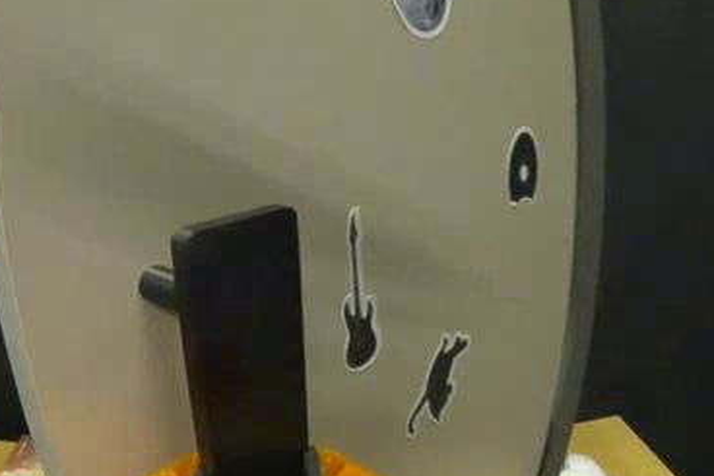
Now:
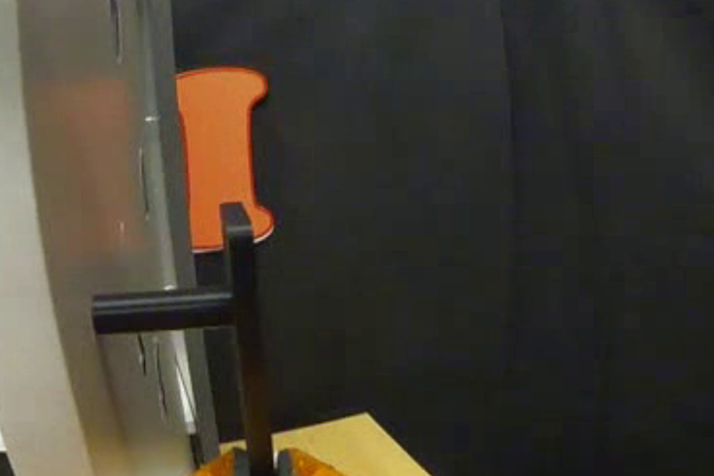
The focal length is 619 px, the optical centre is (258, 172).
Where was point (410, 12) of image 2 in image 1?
[696, 1]
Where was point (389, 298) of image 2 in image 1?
[663, 299]
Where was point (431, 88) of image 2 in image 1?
out of view
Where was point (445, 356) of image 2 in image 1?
[700, 363]
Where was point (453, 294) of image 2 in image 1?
out of view
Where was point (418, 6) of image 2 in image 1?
out of view
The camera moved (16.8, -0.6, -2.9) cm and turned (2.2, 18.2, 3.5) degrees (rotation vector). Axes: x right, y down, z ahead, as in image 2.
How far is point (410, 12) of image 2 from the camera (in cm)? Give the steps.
In image 1: (696, 1)
Lens distortion: too large to triangulate
Estimated depth ≈ 106.5 cm
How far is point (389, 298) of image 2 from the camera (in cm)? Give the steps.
In image 1: (663, 299)
Lens distortion: too large to triangulate
Estimated depth ≈ 108.5 cm
